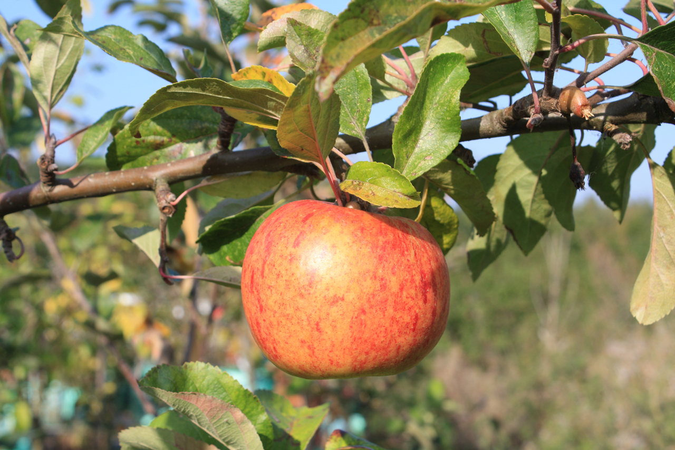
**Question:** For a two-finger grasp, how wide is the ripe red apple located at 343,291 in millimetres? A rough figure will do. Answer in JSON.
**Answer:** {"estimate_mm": 78}

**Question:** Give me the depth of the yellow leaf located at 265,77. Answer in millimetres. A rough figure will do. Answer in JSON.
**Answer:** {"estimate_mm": 244}

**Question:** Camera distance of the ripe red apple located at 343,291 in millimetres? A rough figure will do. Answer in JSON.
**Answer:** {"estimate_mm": 213}

